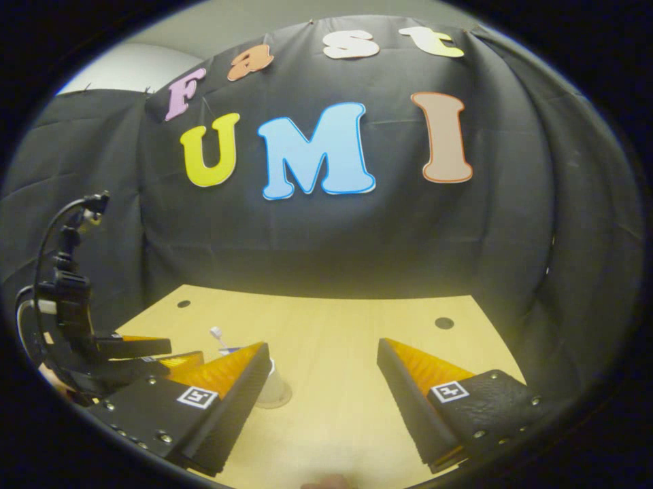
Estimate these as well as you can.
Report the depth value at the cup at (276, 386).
31.0 centimetres.

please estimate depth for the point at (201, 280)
88.2 centimetres.

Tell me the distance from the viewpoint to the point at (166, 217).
84.0 centimetres.

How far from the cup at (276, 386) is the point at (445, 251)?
60.0 centimetres.

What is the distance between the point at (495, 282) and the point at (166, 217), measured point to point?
137.9 centimetres.

